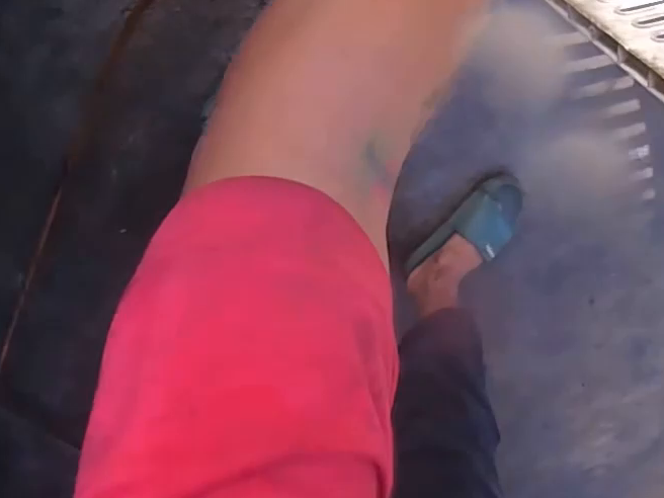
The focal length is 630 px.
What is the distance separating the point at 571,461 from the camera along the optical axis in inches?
59.16

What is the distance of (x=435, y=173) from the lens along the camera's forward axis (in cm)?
106.8

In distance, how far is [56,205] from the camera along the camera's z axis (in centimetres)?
93.9

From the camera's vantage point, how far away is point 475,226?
3.526 ft

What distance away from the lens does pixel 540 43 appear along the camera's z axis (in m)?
0.99

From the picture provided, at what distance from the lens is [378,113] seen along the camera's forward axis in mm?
203

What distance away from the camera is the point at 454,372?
769 millimetres

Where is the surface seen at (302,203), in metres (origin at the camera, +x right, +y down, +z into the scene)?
(-0.008, -0.013, 0.178)

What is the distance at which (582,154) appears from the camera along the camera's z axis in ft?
3.46

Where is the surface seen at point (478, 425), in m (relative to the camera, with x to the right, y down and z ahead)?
(0.177, 0.219, 0.740)

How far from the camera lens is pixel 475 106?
1.03 metres
